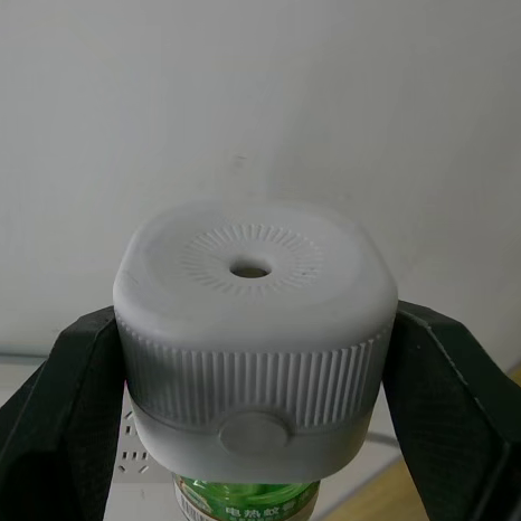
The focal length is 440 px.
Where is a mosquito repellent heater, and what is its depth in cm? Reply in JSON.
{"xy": [254, 318], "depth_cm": 7.2}
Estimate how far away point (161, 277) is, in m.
0.085
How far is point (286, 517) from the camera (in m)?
0.104
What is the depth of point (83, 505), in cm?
6.6
